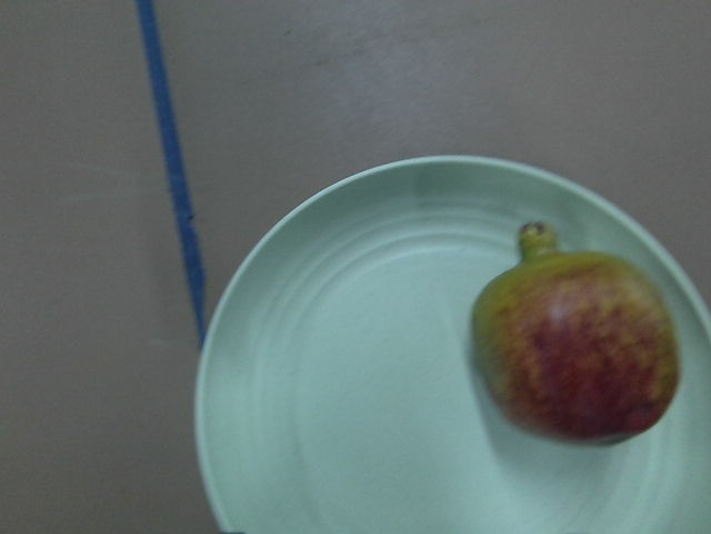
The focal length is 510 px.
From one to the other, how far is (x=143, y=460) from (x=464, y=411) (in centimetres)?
16.5

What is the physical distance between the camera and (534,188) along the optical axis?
0.764 feet

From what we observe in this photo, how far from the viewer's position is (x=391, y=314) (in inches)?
9.95

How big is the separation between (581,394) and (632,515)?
0.097 metres

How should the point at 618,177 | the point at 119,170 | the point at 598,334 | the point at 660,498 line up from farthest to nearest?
1. the point at 119,170
2. the point at 618,177
3. the point at 660,498
4. the point at 598,334

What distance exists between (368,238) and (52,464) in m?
0.203

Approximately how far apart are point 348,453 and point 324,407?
2.4 centimetres

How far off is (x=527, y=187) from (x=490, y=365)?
8.6cm

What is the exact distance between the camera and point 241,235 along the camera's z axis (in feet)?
0.890

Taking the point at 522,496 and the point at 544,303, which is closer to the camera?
the point at 544,303

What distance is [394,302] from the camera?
253 millimetres

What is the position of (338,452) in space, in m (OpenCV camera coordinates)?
(-0.009, 0.090, 0.249)

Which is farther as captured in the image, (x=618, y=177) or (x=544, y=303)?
(x=618, y=177)

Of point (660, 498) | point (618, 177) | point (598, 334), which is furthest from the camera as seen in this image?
point (618, 177)

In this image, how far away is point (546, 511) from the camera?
9.28 inches

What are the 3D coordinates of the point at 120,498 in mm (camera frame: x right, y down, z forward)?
(-121, 120, 263)

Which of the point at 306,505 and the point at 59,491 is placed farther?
the point at 59,491

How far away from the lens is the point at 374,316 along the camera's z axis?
0.253 metres

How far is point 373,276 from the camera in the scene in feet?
0.836

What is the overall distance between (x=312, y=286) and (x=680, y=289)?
16.3 cm

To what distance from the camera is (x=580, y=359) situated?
0.172 meters

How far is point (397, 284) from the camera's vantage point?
0.833 feet

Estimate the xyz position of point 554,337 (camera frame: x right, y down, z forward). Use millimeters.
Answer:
(68, 25, 175)
